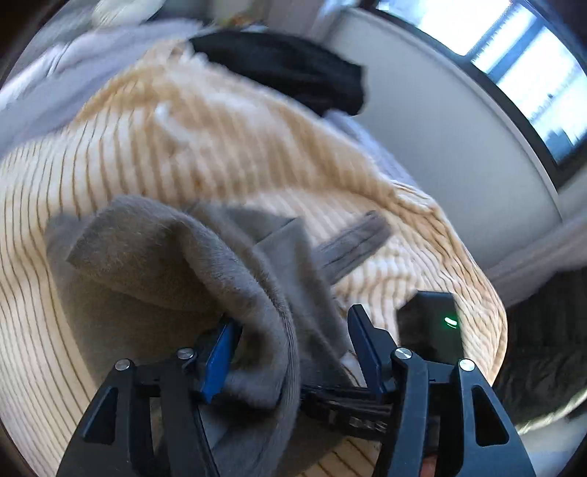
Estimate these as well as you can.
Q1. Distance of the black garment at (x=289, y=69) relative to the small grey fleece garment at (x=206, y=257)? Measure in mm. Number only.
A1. 392

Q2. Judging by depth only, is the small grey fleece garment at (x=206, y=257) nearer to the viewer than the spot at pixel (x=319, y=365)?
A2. Yep

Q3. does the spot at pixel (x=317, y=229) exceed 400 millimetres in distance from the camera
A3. Nope

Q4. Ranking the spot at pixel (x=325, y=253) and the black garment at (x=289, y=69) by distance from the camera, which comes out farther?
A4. black garment at (x=289, y=69)

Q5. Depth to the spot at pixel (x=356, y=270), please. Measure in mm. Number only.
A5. 231

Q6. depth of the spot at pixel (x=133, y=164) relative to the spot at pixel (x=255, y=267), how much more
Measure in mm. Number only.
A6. 25

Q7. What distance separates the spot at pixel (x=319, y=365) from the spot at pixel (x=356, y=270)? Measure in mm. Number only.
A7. 110

